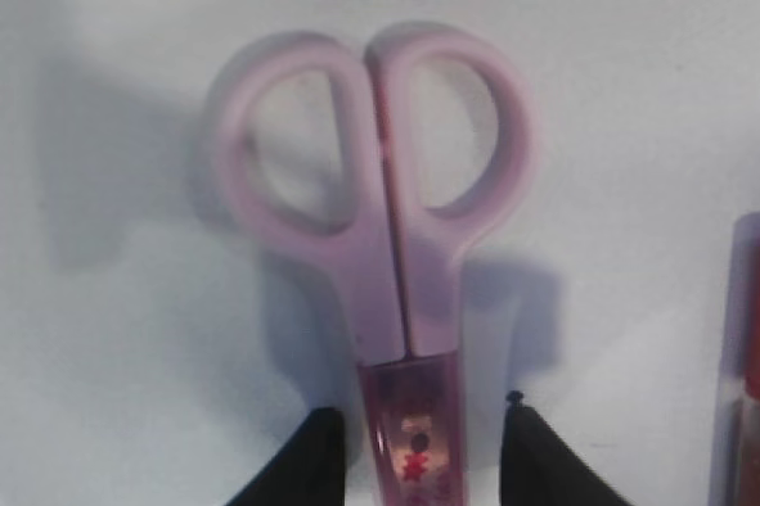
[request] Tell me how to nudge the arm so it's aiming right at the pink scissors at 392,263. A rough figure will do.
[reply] left 0.01 m, up 0.04 m
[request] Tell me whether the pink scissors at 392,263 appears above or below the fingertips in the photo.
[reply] above
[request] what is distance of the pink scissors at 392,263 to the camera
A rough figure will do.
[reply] 0.11 m
